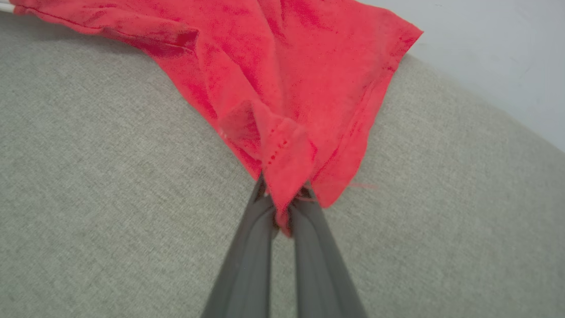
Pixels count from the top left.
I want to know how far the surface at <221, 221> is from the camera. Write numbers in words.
Sixteen centimetres

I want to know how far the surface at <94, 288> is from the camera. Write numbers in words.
Thirteen centimetres

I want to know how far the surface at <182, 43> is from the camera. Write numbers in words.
Nineteen centimetres

